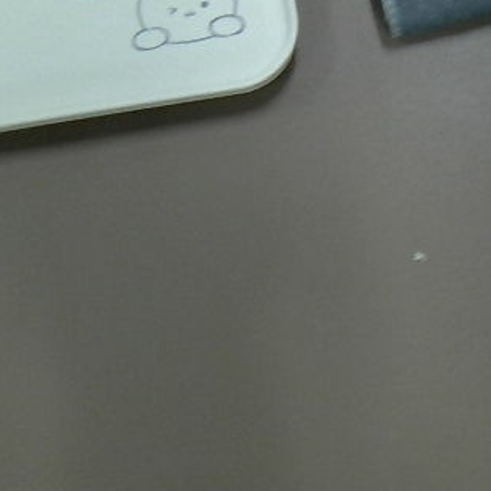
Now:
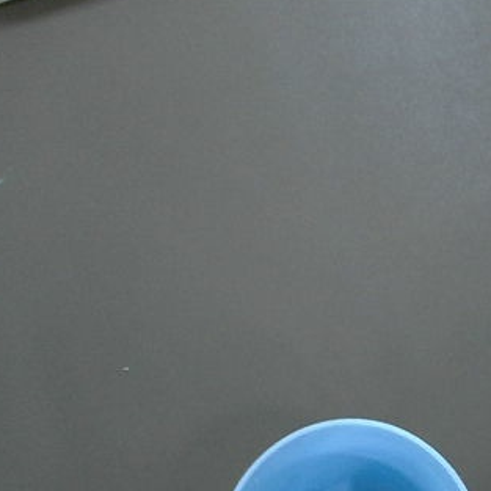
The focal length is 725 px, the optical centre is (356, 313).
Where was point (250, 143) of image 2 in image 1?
[12, 356]
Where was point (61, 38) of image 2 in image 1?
out of view
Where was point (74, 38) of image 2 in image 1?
out of view
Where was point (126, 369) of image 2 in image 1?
out of view
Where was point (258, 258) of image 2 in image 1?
out of view
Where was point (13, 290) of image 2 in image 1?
out of view
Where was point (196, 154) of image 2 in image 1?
out of view
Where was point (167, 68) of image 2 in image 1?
out of view
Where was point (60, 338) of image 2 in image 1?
out of view
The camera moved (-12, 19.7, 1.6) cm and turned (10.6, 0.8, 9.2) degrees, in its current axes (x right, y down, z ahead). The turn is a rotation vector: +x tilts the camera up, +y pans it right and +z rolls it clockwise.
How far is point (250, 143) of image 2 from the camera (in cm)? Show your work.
Match in image 1: (12, 356)
Lens distortion: small
Without the rotation = (12, 356) rotated by (-10.6, -0.8, -9.2) degrees = (10, 552)
Disparity in y = 552 - 143 = 409 px
Pixels from centre = 552 - 313 = 239 px
Depth = (focal length * move down - pixels from centre * move ahead) / disparity = (725 * 19.7 - 239 * 1.6) / 409 = (14282.5 - 382.4) / 409 = 13900.1 / 409 = 34.0 cm
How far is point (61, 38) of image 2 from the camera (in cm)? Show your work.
Match in image 1: out of view, so can't triangulate
Depth ~ 36.3 cm
